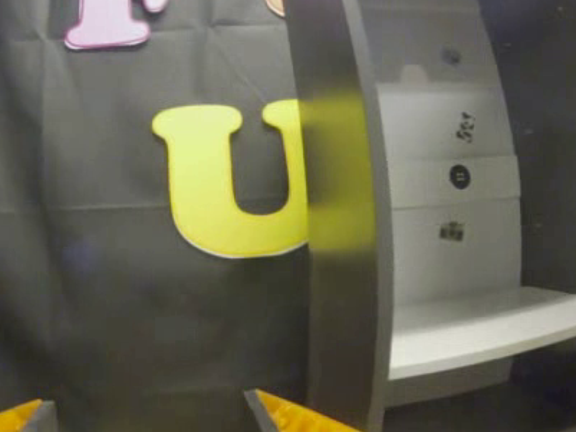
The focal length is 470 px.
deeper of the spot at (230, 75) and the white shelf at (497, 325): the spot at (230, 75)
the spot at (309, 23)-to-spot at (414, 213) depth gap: 18 centimetres
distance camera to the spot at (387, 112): 74 centimetres
